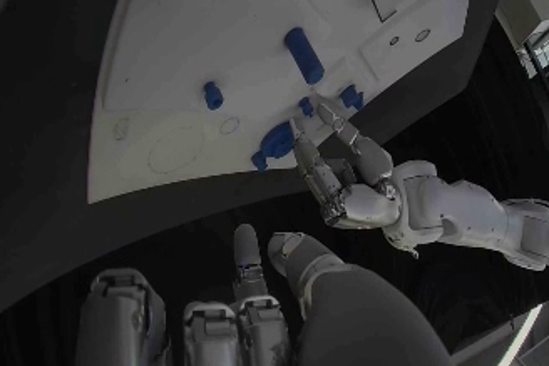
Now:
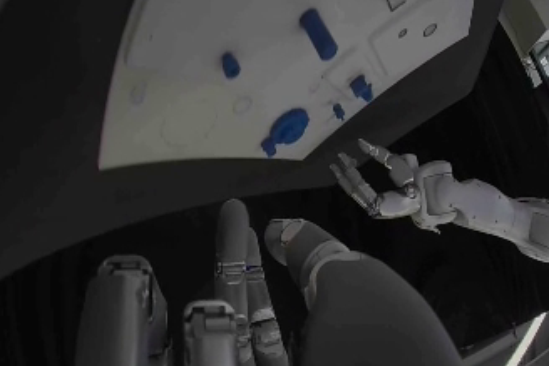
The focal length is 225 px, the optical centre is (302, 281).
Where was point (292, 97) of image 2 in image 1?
[280, 112]
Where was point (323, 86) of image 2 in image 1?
[313, 98]
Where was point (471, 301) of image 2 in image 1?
[468, 294]
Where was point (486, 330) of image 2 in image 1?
[483, 322]
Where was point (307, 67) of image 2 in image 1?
[294, 84]
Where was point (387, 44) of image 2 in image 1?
[377, 52]
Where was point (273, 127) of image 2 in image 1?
[263, 142]
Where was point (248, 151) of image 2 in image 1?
[238, 166]
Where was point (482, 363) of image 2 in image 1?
[481, 353]
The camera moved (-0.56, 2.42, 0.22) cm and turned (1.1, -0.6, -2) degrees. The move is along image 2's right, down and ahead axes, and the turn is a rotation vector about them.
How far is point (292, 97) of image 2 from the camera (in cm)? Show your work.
Match in image 1: (280, 112)
Lens distortion: too large to triangulate
Estimated depth: about 25.0 cm
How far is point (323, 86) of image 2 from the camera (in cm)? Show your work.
Match in image 1: (313, 98)
Lens distortion: too large to triangulate
Estimated depth: about 25.7 cm
